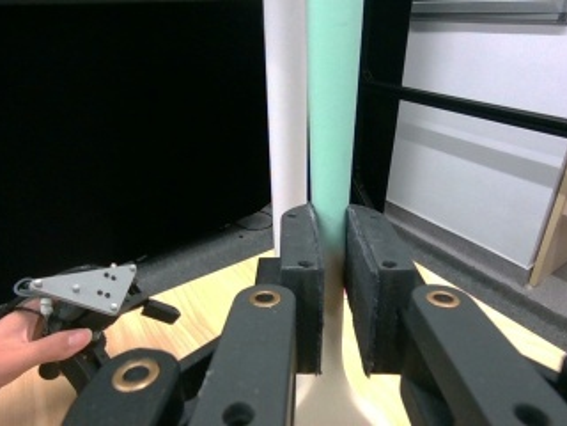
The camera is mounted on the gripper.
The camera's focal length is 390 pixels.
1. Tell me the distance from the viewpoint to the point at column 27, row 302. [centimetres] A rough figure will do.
37 centimetres.
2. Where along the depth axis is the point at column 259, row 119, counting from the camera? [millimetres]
It's 1533 millimetres away.
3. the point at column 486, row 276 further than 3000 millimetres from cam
no
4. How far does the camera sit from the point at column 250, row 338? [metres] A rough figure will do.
Around 0.06 metres.
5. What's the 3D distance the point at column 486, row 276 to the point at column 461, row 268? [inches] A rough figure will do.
roughly 4 inches
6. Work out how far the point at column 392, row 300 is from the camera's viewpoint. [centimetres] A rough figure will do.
I'd estimate 8 centimetres.
